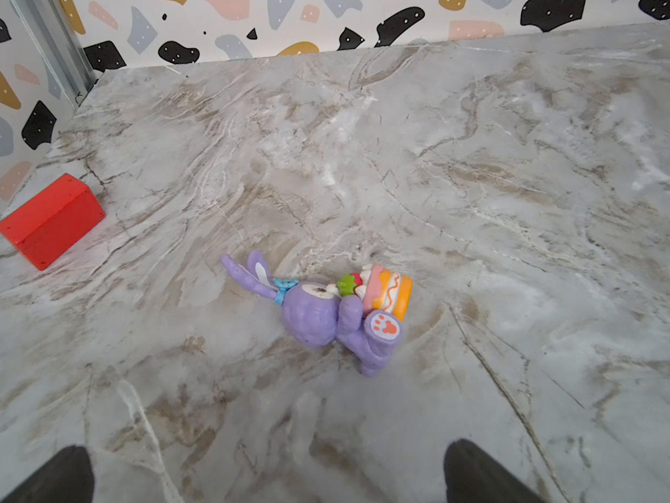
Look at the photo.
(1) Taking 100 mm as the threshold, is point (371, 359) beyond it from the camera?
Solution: Yes
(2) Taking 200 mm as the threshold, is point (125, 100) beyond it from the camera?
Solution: Yes
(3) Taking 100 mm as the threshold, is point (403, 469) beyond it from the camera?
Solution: Yes
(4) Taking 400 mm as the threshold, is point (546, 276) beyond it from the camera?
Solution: No
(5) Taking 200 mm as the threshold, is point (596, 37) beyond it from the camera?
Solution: Yes
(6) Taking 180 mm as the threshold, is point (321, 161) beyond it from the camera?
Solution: Yes
